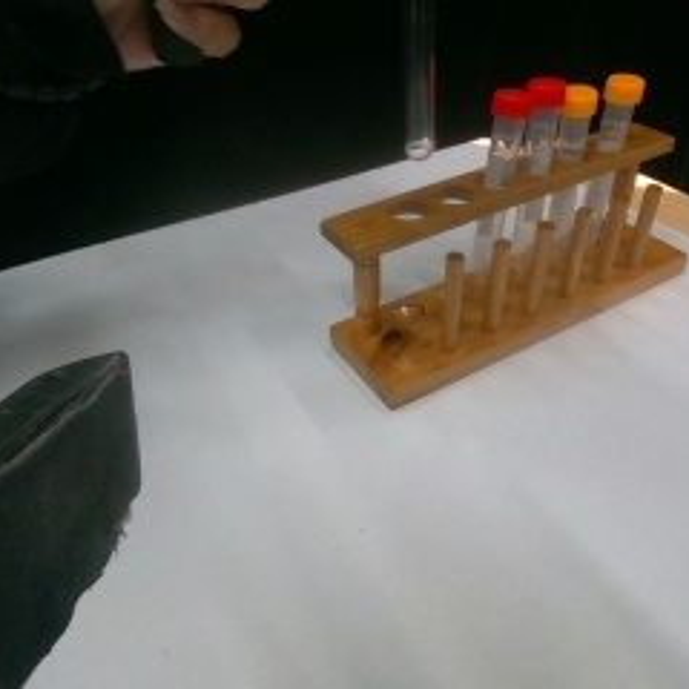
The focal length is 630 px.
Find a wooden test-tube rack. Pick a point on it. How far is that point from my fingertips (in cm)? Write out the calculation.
Where the fingertips would meet: at (418, 391), depth ~ 11.2 cm
Wooden test-tube rack: at (414, 340), depth ~ 35.4 cm
Ahead = object depth - fingertip depth = 35.4 - 11.2 = 24.2 cm
Right of the fingertips ~ 1.8 cm
Down from the fingertips ~ -1.1 cm
Straight-line distance = sqrt(ahead**2 + right**2 + down**2) = sqrt(24.2**2 + 1.8**2 + (-1.1)**2) = 24.3 cm
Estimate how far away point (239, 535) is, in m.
0.276
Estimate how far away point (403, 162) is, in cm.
57.6
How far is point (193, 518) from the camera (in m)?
0.284
